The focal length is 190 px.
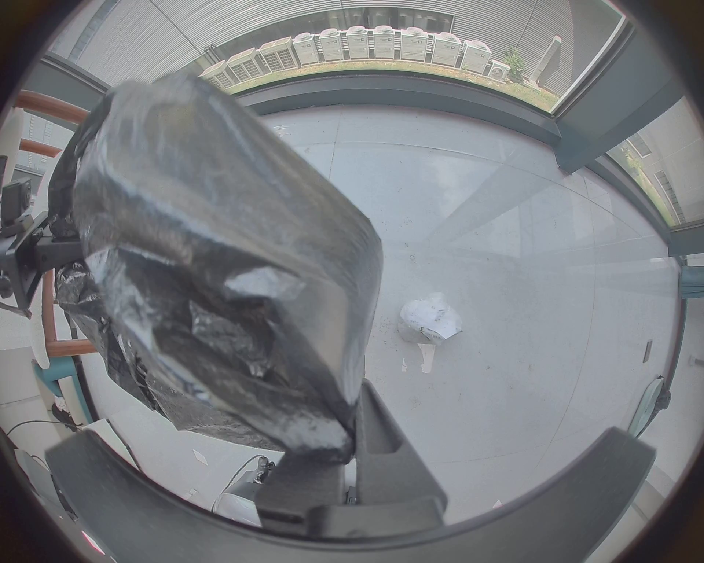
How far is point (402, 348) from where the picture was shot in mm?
385

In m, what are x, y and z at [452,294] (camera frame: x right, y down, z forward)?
(0.213, 0.024, 0.372)

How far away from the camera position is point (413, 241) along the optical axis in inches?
15.12

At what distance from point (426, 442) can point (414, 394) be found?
6.23 inches

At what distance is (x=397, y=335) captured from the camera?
1.269 feet

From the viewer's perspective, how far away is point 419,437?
37.5cm

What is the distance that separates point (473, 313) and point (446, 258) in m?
0.134

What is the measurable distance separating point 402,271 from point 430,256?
0.067m

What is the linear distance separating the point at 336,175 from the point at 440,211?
9.79 inches

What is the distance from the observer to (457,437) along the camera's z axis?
1.189 feet

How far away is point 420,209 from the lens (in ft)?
1.253

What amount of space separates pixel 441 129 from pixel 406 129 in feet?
0.307

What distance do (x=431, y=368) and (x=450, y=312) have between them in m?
0.145

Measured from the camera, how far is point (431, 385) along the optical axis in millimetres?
376

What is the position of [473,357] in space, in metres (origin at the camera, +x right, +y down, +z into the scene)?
(0.272, 0.168, 0.364)

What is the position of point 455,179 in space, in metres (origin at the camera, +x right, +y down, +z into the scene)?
(0.240, -0.237, 0.371)

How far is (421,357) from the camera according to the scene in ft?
1.246

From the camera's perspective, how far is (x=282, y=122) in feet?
1.409
